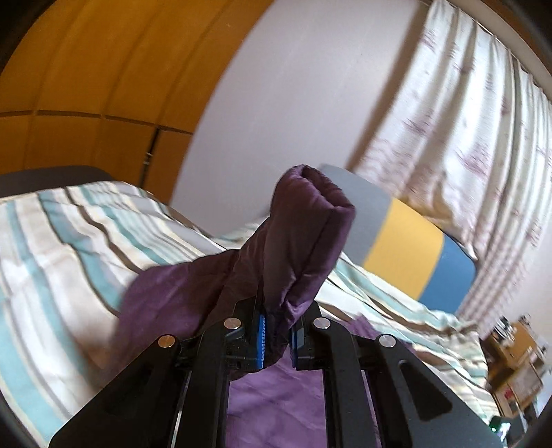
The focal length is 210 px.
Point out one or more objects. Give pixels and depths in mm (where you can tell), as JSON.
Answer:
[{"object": "orange wooden wardrobe", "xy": [86, 86]}, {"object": "jacket", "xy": [276, 407], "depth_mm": 183}]

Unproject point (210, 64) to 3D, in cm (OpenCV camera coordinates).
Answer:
(-43.9, -111.1, 105.4)

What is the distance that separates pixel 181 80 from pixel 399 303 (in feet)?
5.585

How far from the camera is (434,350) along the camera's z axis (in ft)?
1.791

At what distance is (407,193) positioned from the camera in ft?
3.341

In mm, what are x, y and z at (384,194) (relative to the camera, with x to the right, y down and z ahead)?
(539, -178, 959)

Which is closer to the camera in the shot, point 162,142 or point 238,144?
point 162,142

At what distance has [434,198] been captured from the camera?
0.928 meters

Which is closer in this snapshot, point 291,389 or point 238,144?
point 291,389

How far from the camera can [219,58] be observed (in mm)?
1081

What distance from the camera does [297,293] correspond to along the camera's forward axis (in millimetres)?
75

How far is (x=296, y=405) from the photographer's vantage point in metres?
0.195

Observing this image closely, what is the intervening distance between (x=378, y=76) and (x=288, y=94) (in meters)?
0.622

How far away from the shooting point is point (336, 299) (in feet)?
1.757

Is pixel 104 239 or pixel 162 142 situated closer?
pixel 104 239

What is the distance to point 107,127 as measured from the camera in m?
0.698

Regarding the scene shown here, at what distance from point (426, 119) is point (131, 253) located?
1438mm

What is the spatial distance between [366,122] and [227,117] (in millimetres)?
929
